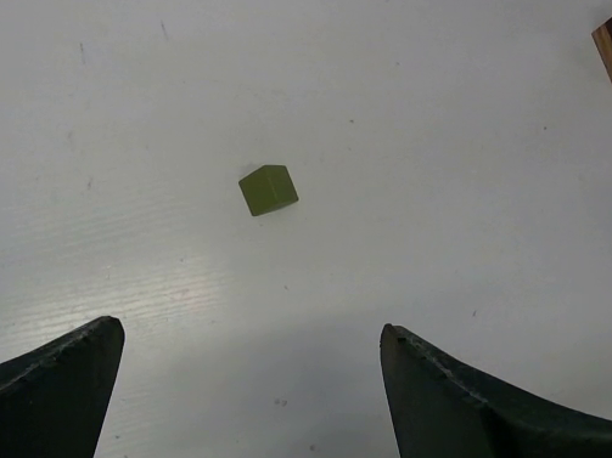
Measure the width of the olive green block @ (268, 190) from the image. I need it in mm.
About 37 mm across.
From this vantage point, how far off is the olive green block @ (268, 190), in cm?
I'd estimate 34.5 cm.
